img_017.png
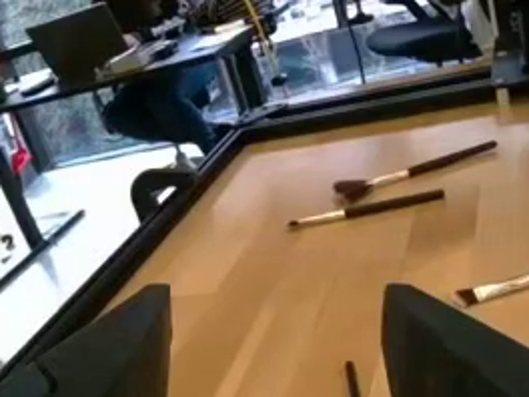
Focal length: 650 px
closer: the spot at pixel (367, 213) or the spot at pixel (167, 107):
the spot at pixel (367, 213)
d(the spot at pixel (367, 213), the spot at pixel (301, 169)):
157mm
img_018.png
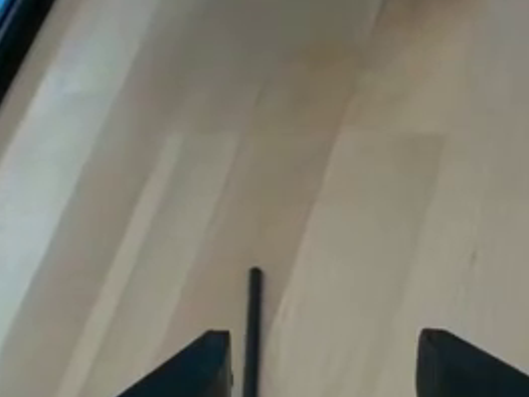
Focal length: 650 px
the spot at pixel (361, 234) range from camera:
262mm
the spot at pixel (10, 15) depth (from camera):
444mm
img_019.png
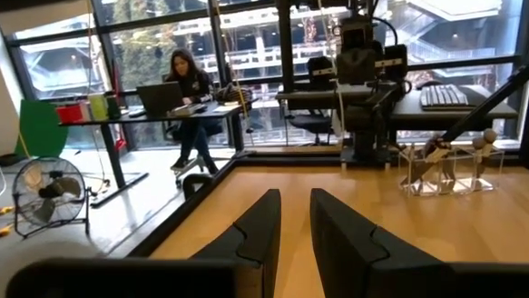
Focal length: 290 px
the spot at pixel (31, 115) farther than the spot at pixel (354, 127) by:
3205mm
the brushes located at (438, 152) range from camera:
557mm
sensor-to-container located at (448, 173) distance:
609mm
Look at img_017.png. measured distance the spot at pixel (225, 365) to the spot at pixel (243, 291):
91mm
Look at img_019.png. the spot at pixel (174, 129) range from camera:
3199mm
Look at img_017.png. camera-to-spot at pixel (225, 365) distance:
423mm
